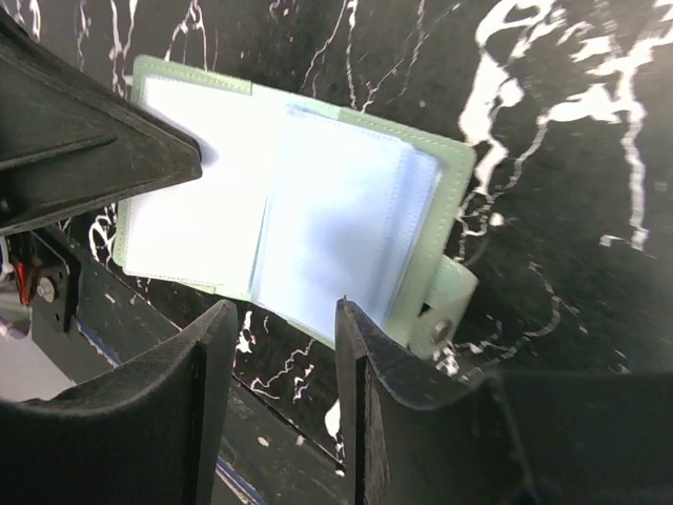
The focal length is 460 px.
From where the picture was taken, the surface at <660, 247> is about 146 mm away.
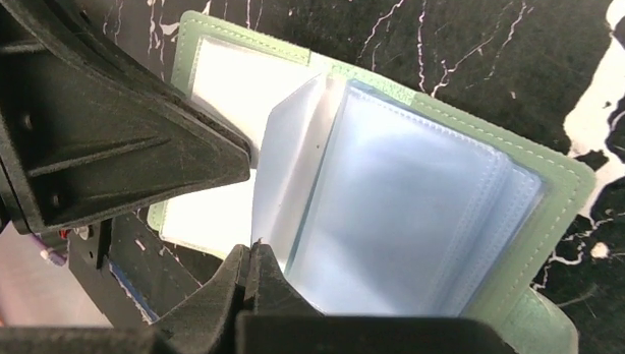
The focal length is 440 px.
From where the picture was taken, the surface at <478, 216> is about 143 mm away.
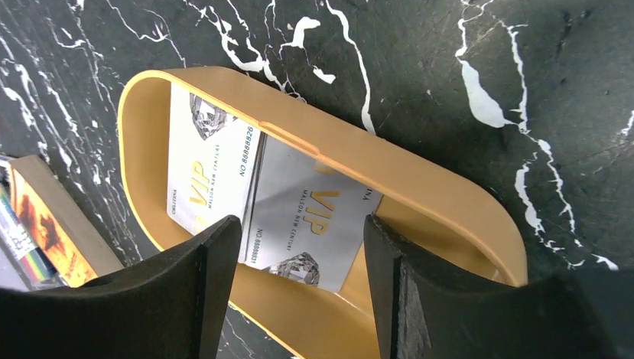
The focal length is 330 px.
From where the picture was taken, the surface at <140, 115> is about 162 mm away.
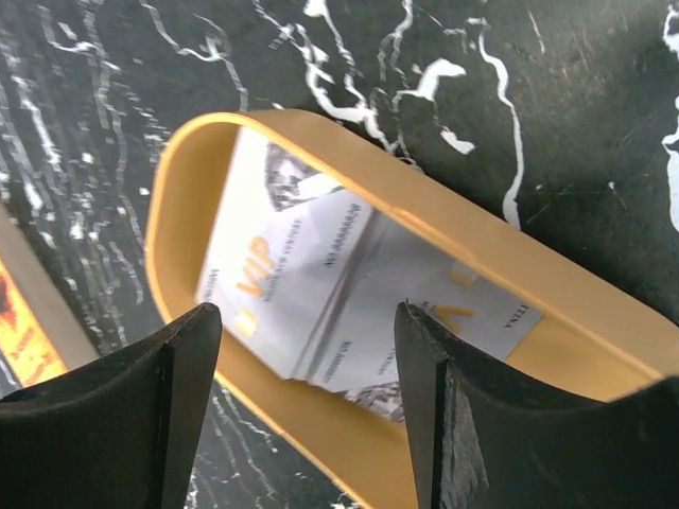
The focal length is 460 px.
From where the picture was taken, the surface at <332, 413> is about 181 mm away.
